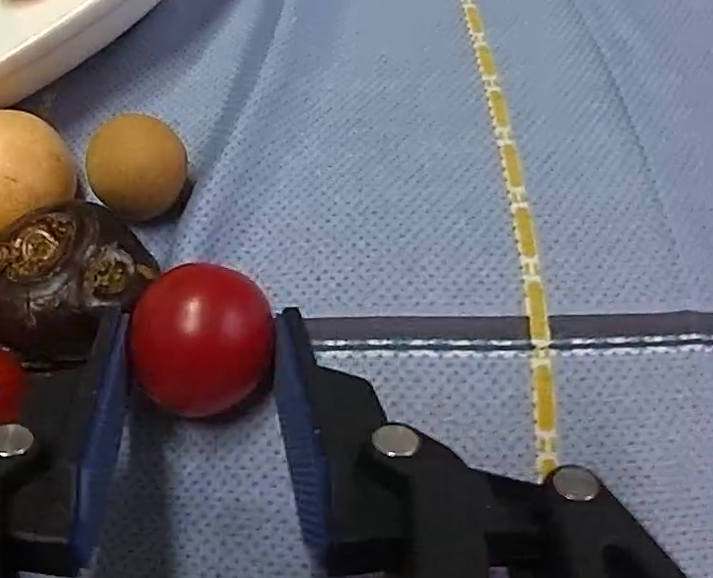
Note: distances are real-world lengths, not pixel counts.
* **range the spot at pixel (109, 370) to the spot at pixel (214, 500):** 0.039m.
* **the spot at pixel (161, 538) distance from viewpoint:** 0.114m.
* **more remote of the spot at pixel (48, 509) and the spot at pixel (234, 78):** The spot at pixel (234, 78).
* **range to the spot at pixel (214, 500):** 0.118m.
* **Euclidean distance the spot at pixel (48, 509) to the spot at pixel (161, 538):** 0.052m.
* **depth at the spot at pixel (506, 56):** 0.173m.
